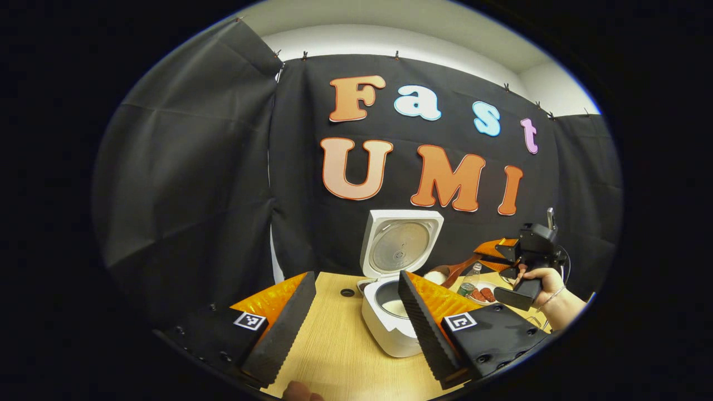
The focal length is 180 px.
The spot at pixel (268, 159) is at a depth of 32.8in.
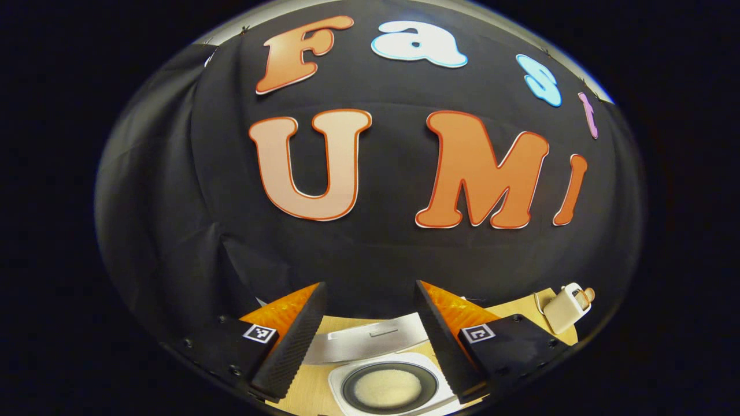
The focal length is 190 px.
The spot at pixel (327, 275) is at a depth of 22.2in.
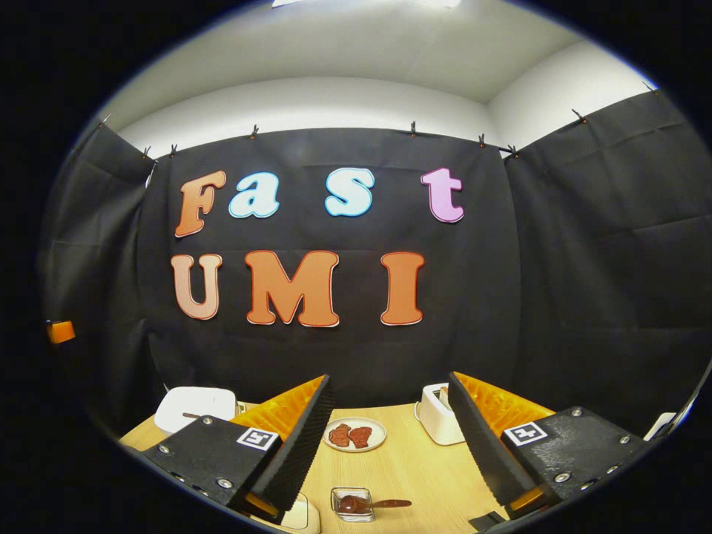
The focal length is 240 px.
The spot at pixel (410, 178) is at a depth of 36.2in.
